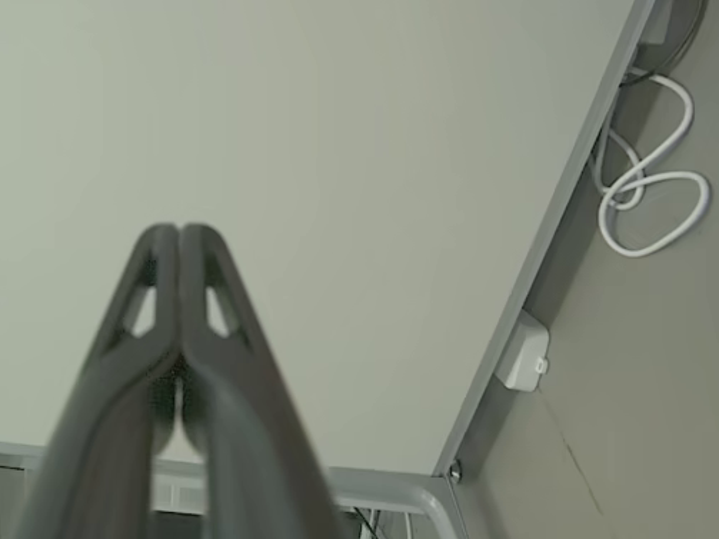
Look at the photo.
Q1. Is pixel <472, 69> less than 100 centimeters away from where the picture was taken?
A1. yes

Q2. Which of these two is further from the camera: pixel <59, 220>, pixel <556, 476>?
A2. Probably pixel <556, 476>.

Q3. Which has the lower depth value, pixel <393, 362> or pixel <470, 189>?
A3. Pixel <470, 189>, it seems.

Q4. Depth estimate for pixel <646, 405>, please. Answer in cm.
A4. 82.1 centimeters or so.

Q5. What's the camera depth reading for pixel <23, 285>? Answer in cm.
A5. It's about 78.9 centimeters away.

